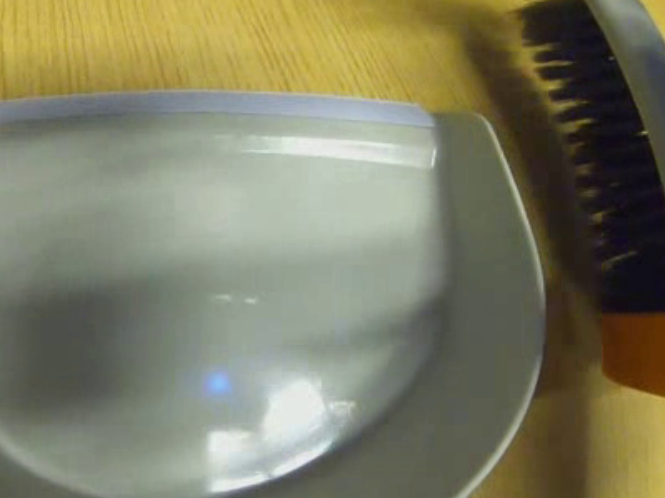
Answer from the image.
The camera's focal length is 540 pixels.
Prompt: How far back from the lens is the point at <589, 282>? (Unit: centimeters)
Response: approx. 16.9cm

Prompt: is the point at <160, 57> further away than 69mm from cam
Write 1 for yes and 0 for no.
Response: 1

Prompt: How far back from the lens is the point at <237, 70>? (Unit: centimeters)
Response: approx. 14.9cm

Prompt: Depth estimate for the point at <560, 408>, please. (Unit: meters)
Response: approx. 0.154m

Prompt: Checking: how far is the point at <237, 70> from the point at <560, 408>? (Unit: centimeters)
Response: approx. 15.2cm

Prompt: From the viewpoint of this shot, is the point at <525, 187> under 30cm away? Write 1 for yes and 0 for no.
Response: 1

